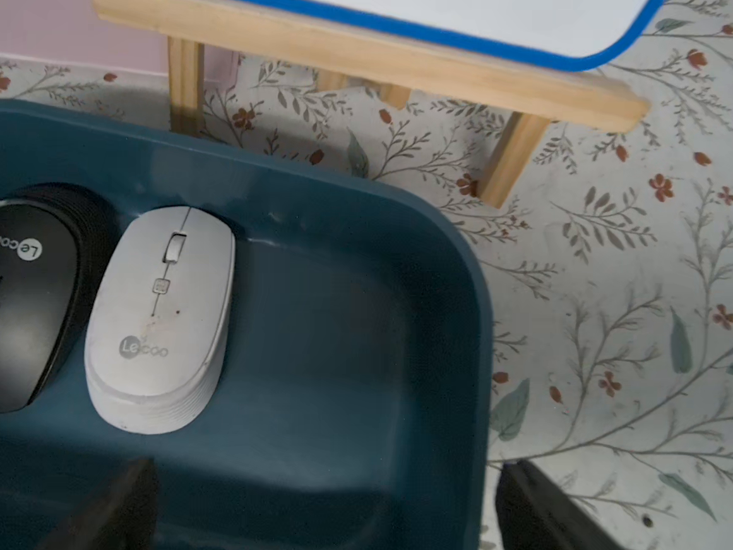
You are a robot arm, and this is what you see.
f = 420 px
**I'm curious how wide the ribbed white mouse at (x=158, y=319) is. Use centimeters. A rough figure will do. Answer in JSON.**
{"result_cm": 6}

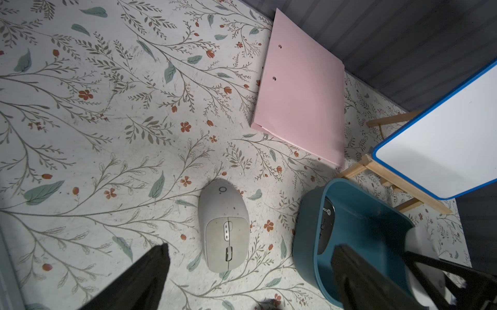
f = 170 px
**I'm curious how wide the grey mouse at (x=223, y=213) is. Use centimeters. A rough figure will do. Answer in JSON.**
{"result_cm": 6}

